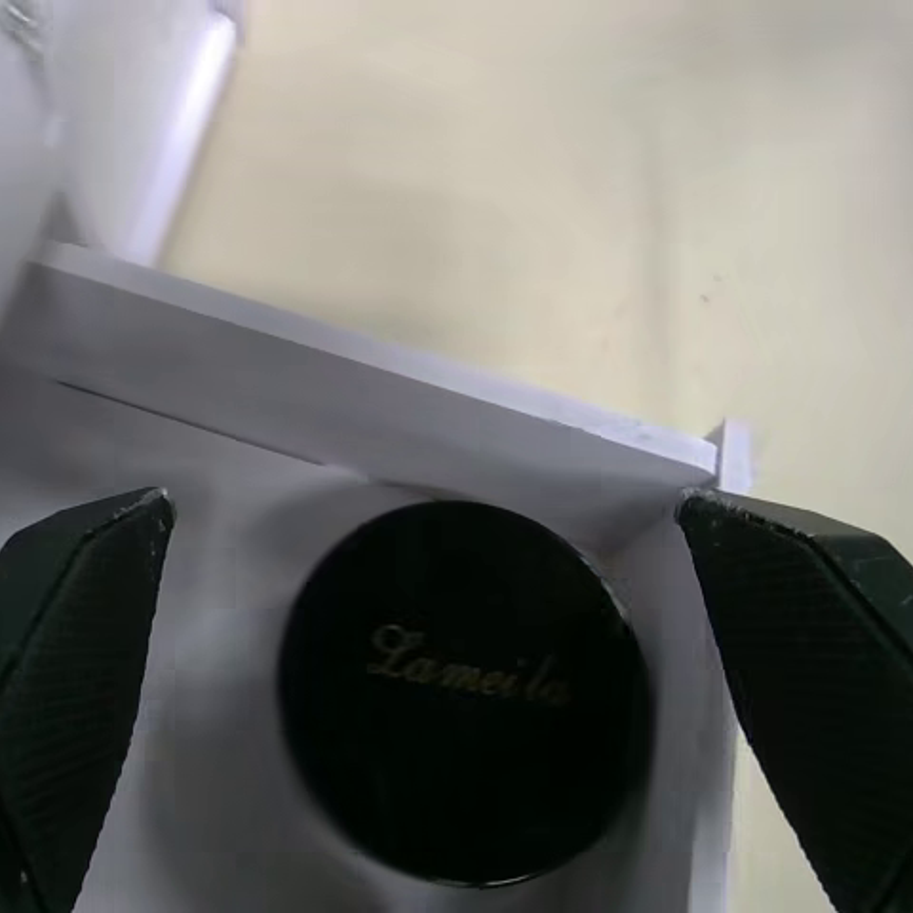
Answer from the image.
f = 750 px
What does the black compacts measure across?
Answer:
I'd estimate 44 mm.
